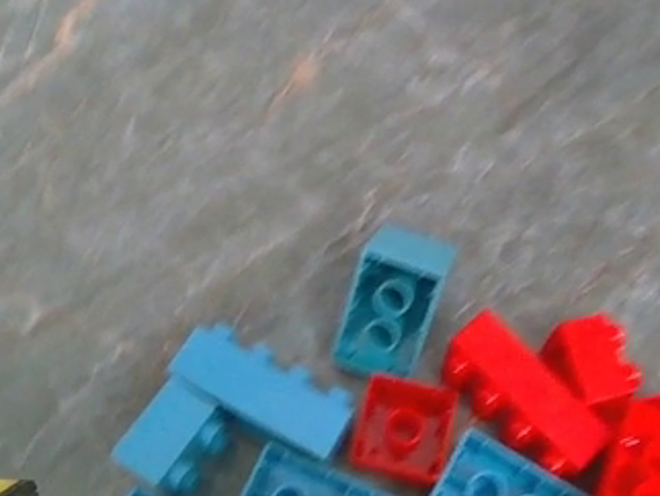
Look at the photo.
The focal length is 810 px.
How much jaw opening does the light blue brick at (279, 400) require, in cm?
2.1 centimeters
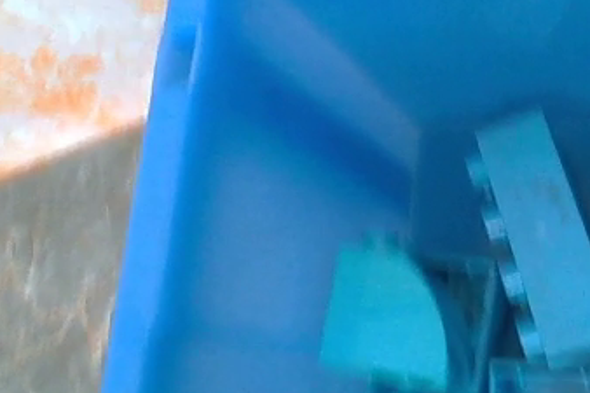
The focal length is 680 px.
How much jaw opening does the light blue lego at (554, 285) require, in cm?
2.4 centimeters
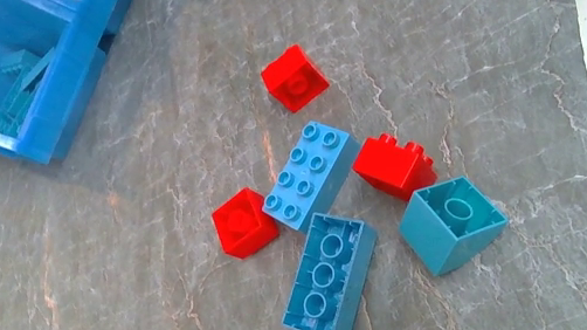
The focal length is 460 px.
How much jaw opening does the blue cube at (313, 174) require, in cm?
3.7 centimeters
